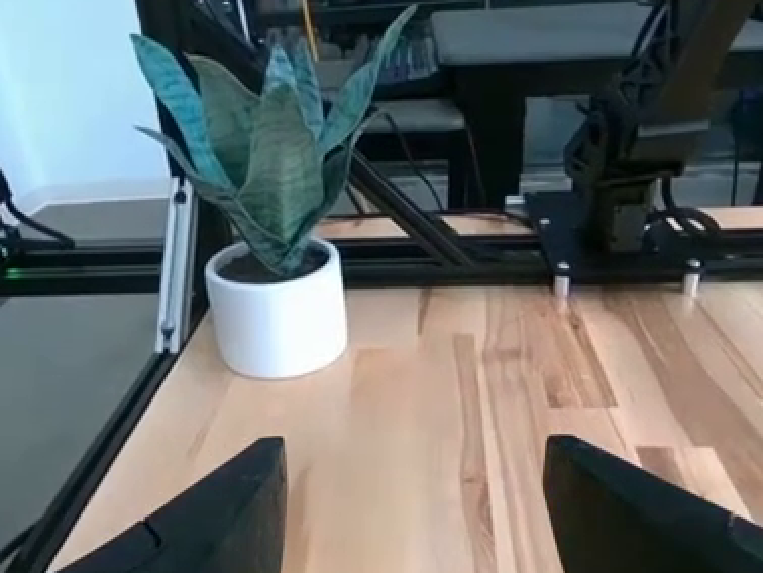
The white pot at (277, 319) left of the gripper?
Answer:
Yes
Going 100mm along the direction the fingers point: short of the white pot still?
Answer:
Yes
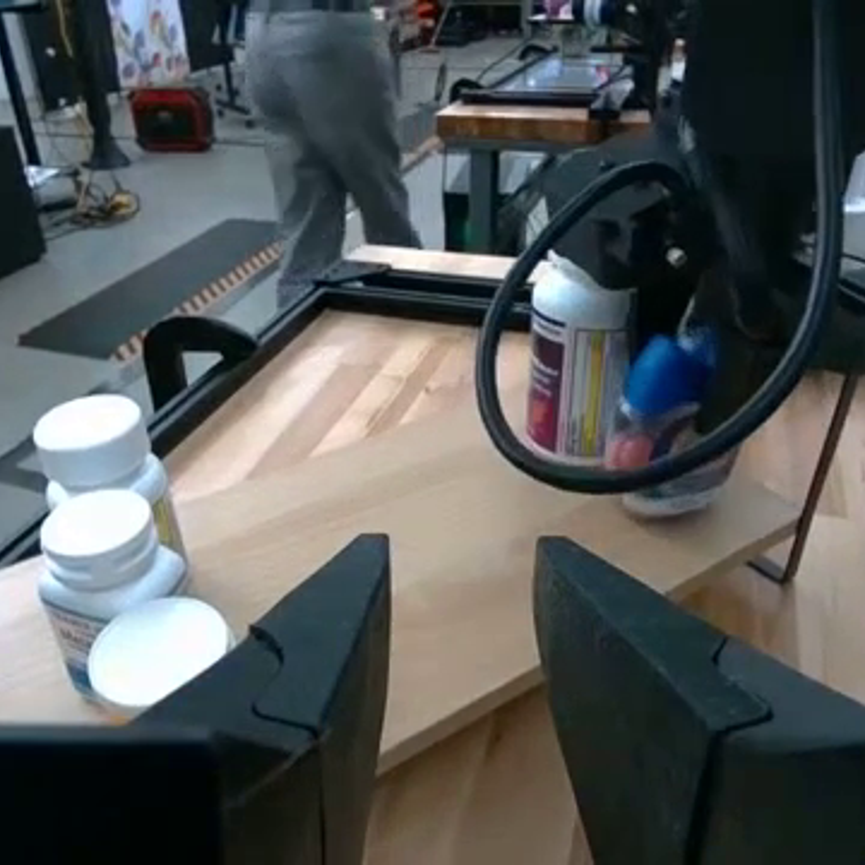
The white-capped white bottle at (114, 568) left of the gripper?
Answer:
Yes
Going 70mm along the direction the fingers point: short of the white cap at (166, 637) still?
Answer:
Yes
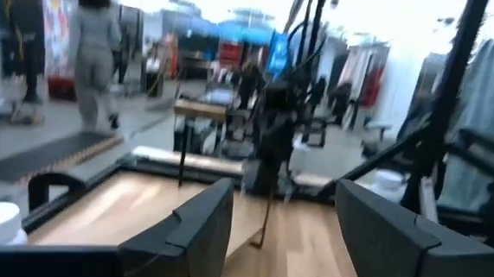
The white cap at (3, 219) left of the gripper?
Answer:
Yes
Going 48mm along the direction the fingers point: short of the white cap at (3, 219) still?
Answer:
Yes
